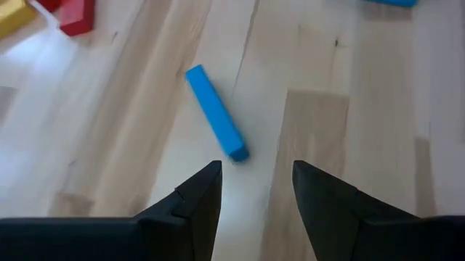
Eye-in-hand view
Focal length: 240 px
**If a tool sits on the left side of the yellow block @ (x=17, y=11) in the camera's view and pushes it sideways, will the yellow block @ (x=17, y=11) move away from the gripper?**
no

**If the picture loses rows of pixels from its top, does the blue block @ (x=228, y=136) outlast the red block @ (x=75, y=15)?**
yes

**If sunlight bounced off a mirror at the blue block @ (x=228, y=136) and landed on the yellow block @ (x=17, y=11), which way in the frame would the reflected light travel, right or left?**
left

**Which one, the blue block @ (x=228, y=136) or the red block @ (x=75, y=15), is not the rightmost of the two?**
the red block

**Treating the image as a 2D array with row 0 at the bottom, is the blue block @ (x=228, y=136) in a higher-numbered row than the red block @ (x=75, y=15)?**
no

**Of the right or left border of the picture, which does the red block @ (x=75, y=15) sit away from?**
right

